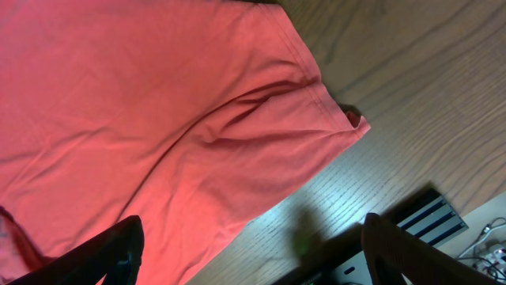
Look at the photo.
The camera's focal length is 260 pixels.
> Which way is the red fabric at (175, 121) from the fingertips, left or right, and how far (inches)?
My estimate is 3.9 in left.
> find the forward offset of the red fabric from the fingertips along the gripper's pointing direction
Give it in inches.
About 9.3 in.
